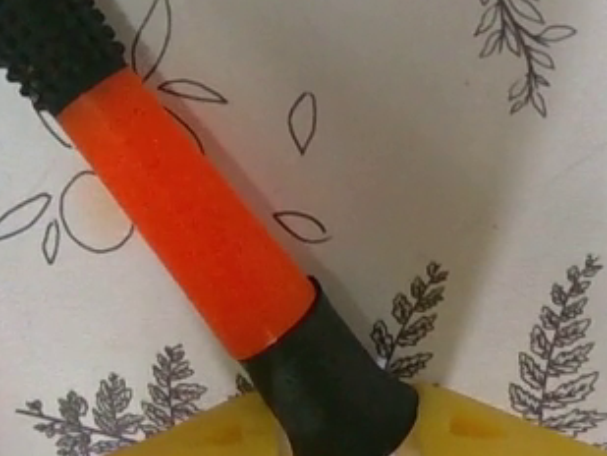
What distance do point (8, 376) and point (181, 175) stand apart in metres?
0.037

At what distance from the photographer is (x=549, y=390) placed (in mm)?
94

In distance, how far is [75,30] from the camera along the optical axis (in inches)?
3.16

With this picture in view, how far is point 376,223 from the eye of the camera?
0.294 ft

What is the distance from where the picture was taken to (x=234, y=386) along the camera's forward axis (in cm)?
9.7

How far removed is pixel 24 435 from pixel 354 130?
5.7 cm

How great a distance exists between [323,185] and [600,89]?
0.033 meters

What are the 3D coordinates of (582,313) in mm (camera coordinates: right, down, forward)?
(33, 10, 91)

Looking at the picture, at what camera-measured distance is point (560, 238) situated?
0.089 metres

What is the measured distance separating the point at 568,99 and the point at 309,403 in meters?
0.044

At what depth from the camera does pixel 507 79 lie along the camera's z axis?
0.084 metres

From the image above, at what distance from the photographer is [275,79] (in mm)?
86

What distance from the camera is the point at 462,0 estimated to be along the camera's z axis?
8.2 centimetres

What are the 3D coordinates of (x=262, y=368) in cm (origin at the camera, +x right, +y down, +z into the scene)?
(-0.4, 1.5, 8.6)

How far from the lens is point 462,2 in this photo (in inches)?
3.22

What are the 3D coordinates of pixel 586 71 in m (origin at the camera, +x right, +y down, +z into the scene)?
(0.032, -0.017, 0.083)

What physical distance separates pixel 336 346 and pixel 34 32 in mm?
47
